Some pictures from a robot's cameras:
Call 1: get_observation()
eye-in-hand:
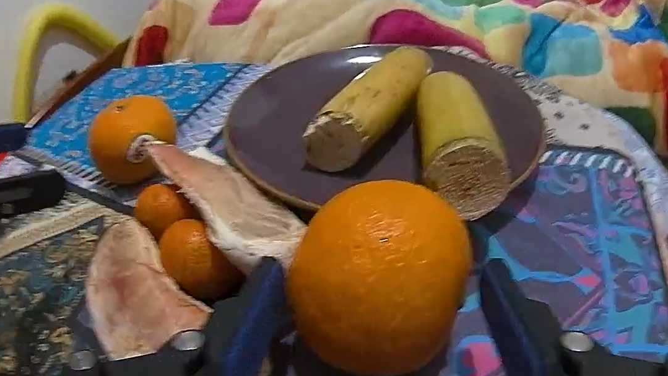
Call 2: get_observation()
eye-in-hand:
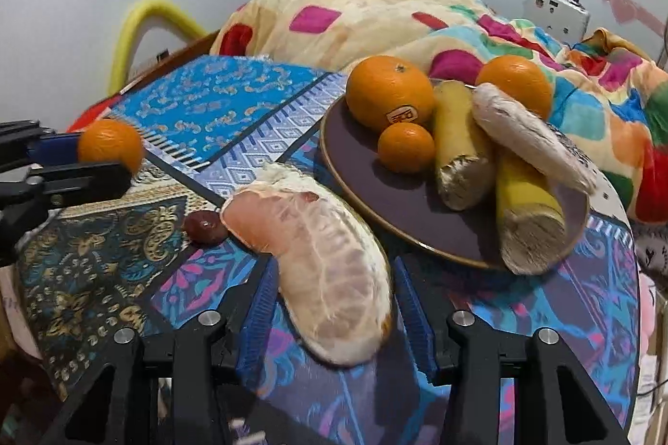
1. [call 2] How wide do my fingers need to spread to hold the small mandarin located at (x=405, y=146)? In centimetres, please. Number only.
3.4
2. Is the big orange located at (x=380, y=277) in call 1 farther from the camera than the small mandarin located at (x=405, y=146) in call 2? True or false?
false
